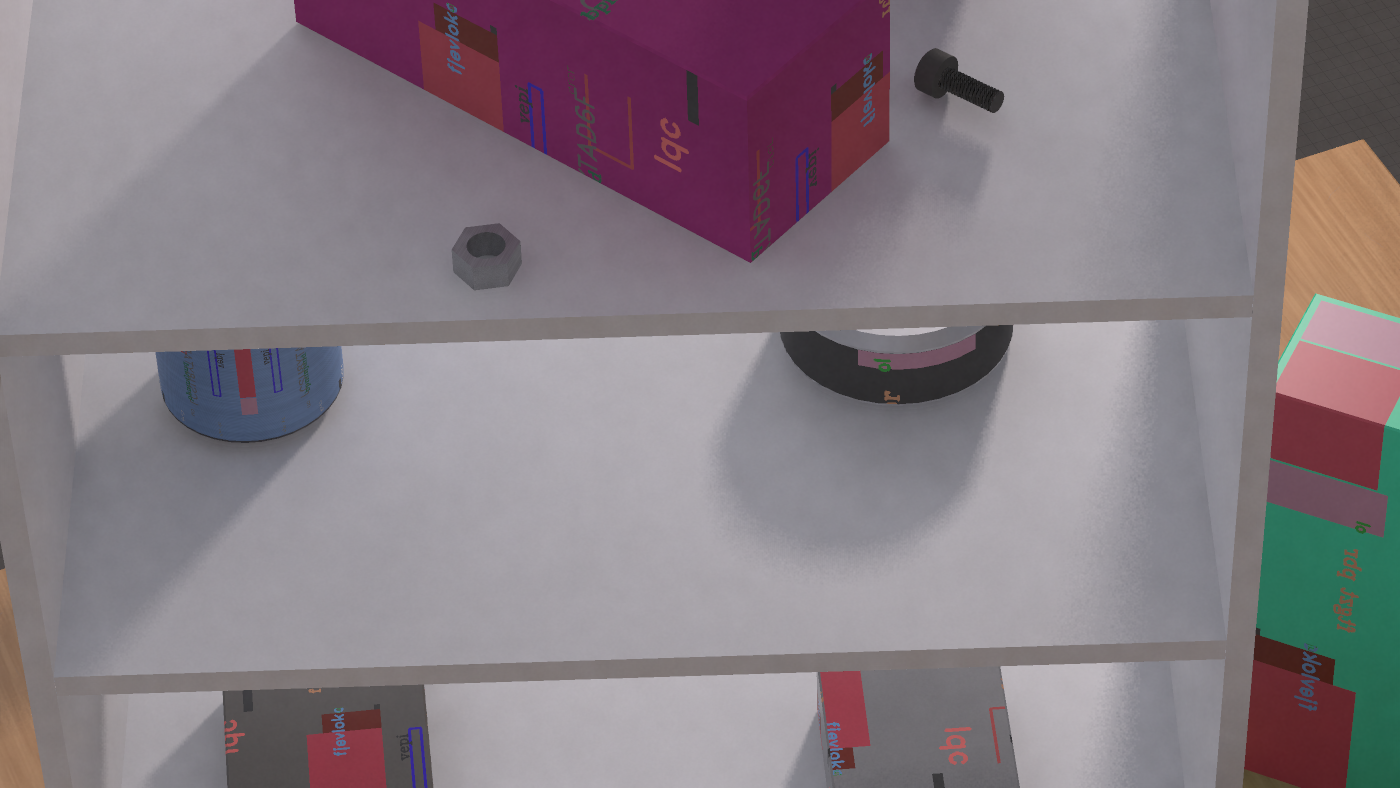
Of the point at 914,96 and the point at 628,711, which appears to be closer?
the point at 914,96

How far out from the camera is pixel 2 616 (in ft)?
7.017

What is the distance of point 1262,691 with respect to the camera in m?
2.021

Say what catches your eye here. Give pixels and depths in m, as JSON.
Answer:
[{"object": "bolt", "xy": [948, 78], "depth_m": 1.608}]

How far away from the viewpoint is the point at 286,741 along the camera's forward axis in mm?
1814

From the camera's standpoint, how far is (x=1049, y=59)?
1630 mm

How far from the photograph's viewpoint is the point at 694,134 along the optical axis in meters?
1.541

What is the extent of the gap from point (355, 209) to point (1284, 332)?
76.4 cm

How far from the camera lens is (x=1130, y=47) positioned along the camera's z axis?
64.29 inches

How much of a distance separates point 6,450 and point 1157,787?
484mm

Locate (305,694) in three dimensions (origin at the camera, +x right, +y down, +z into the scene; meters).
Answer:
(-0.148, 0.113, 1.831)

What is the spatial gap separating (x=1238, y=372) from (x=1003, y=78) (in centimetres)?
12.6

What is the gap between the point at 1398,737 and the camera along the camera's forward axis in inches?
78.85

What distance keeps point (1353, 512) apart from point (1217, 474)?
26.6 cm

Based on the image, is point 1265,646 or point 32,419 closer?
point 32,419

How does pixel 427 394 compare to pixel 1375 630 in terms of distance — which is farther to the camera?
pixel 1375 630

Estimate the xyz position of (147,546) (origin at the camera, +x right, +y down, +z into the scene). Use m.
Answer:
(-0.193, 0.053, 1.704)

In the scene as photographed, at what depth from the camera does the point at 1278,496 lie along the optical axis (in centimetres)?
193.9
